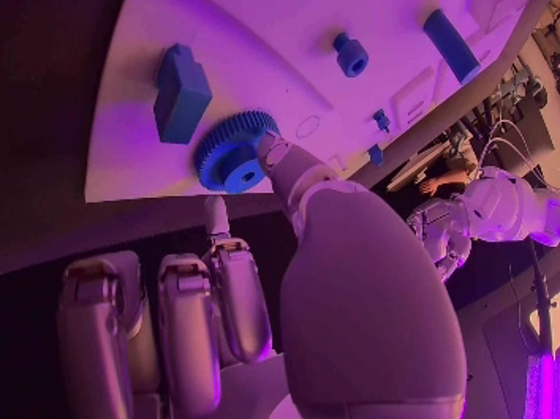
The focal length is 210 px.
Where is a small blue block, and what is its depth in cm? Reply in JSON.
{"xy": [184, 95], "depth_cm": 5.9}
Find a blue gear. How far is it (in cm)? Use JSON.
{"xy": [227, 158], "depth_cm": 12.8}
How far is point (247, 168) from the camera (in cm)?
13.1
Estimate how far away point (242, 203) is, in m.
0.285
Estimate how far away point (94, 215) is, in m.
0.126
